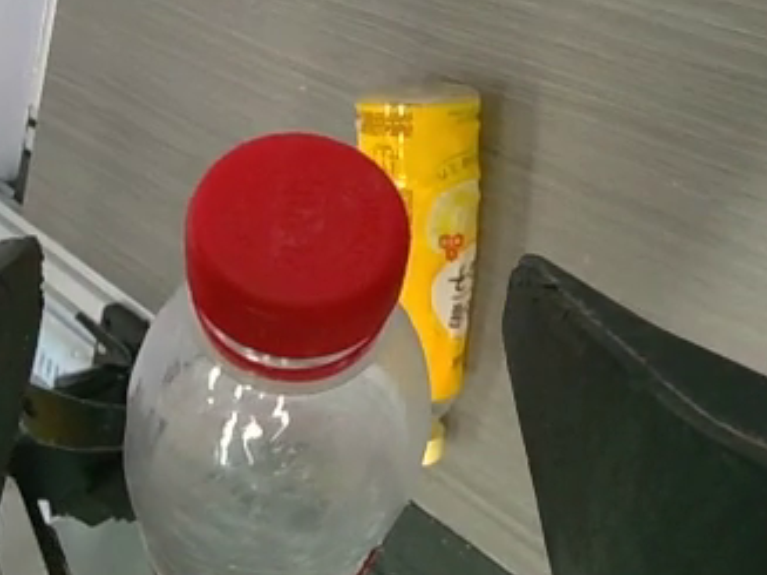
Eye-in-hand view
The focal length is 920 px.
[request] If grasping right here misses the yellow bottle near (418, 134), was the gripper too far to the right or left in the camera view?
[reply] left
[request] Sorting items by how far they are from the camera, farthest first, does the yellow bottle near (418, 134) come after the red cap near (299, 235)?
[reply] no
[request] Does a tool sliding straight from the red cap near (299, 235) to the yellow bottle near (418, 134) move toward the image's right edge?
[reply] yes
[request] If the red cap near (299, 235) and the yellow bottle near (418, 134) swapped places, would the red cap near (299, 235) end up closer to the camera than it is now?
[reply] no
